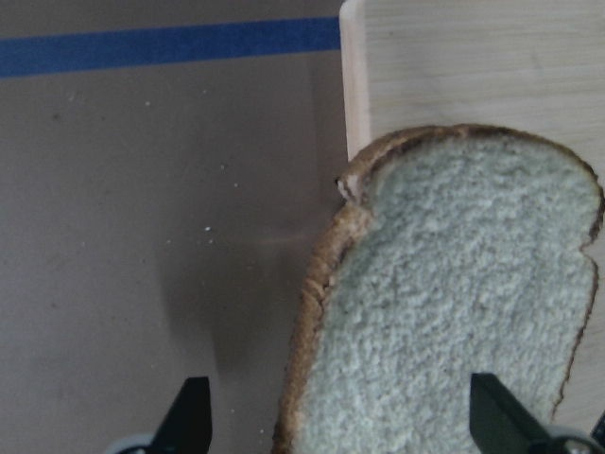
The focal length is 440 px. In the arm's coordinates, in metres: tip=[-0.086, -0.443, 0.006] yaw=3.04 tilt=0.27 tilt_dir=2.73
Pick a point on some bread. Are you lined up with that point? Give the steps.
Bread: at (450, 270)
Going straight down, the gripper lands at: (337, 388)
Gap right in the picture ≈ 0.032 m
Gap up in the picture ≈ 0.047 m
Picture right, in the arm's axes = (cos(yaw), sin(yaw)) = (cos(3.04), sin(3.04)) = (-0.995, 0.101)
Picture up, in the arm's axes = (-sin(yaw), cos(yaw)) = (-0.101, -0.995)
Move = gap right × picture right + gap up × picture up = 0.032 × (-0.995, 0.101) + 0.047 × (-0.101, -0.995) = (-0.037, -0.044) m
Target = tip + move = (-0.086, -0.443) + (-0.037, -0.044) = (-0.123, -0.487) m
Length of the move = √((-0.037)² + (-0.044)²) = 0.057 m
Lined up (within 0.02 m)? 0.057 ≥ 0.02, so no
